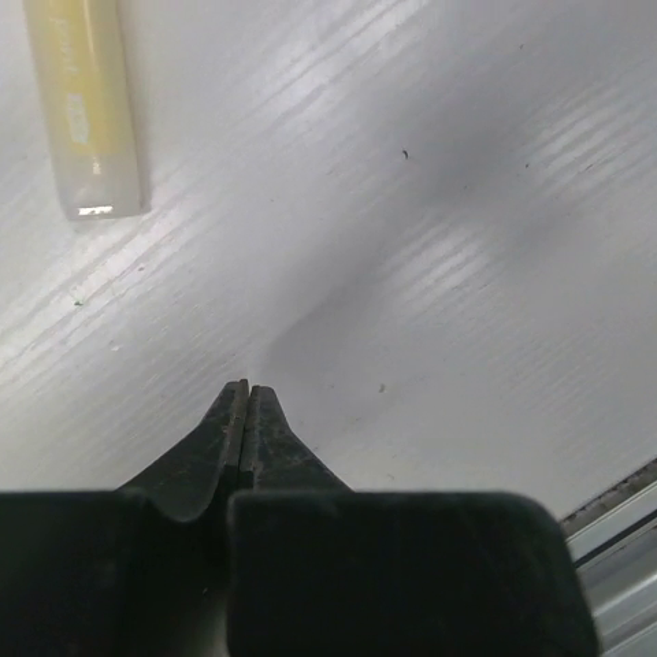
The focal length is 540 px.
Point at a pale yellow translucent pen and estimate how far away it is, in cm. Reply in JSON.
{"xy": [74, 33], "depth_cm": 13.8}
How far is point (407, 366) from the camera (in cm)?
17.2
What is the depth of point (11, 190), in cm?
16.0
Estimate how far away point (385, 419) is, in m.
0.177
